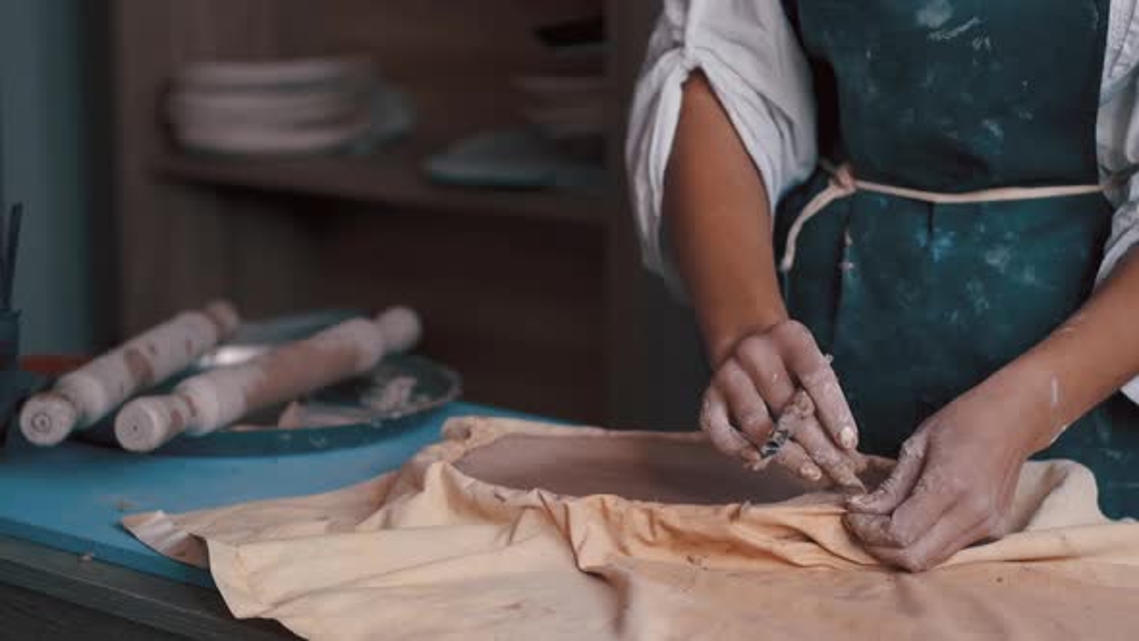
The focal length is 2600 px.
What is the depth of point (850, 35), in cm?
243.6
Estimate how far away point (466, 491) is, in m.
2.225
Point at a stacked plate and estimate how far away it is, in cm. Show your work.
Pixel: (284, 107)
Edges: (166, 109), (406, 105)
Size in pixels = sqrt((406 - 166)^2 + (109 - 105)^2) = 240 px
Physical size: about 34.5 cm
Distance = focal length * physical size / size in pixels = 2600 * 34.5 / 240 = 373.8 cm
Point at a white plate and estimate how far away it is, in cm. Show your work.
Pixel: (275, 74)
Edges: (174, 78), (375, 68)
Size in pixels = sqrt((375 - 174)^2 + (78 - 68)^2) = 201 px
Physical size: about 28.5 cm
Distance = focal length * physical size / size in pixels = 2600 * 28.5 / 201 = 368.7 cm
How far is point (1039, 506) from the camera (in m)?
2.204
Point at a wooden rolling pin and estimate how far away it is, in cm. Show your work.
Pixel: (265, 381)
Edges: (118, 435), (416, 323)
Size in pixels = sqrt((416 - 118)^2 + (435 - 323)^2) = 318 px
Physical size: about 30.6 cm
Distance = focal length * physical size / size in pixels = 2600 * 30.6 / 318 = 250.2 cm
